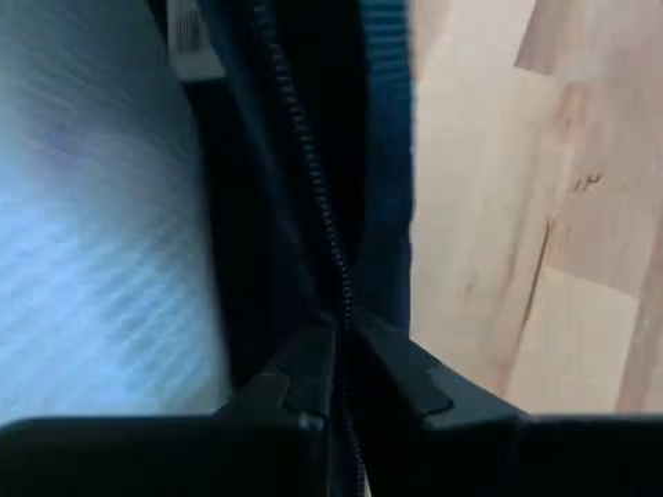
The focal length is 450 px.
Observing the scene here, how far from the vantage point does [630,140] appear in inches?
9.37

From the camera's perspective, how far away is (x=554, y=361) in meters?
0.206

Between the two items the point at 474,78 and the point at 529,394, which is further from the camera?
the point at 474,78

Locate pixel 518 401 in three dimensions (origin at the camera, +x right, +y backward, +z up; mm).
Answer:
(82, -202, -68)

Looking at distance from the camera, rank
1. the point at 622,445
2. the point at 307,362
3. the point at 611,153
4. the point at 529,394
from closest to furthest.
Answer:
1. the point at 622,445
2. the point at 307,362
3. the point at 529,394
4. the point at 611,153

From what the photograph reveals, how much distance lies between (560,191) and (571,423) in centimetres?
22.1

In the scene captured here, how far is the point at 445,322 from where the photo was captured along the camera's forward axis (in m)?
0.214

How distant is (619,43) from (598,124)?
0.054 meters

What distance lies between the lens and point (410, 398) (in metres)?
0.063

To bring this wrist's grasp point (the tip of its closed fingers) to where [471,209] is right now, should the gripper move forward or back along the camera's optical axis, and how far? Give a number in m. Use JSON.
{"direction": "forward", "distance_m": 0.121}

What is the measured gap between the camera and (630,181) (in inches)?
9.10

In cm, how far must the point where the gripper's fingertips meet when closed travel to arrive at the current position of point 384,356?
3.4

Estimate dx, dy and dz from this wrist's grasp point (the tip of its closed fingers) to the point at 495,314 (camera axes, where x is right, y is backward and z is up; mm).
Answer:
(73, -104, -11)

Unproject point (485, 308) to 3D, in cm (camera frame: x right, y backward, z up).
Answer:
(7.2, -21.5, -2.8)

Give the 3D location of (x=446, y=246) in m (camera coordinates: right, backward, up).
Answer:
(0.056, -0.225, 0.001)

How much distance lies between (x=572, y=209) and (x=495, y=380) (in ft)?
0.307

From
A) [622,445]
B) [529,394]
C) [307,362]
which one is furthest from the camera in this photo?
[529,394]

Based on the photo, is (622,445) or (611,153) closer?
(622,445)

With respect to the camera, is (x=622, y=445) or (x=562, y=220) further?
(x=562, y=220)

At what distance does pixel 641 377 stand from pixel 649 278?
0.152 feet

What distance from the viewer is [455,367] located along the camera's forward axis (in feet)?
0.681

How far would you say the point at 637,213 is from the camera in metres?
0.226

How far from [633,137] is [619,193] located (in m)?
0.034

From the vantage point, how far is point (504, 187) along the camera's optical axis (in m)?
0.233

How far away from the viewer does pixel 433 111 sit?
0.816 ft

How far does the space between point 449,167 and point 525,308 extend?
0.080 meters

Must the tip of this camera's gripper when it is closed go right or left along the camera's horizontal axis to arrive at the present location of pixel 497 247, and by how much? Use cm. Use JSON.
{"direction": "right", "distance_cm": 7.8}
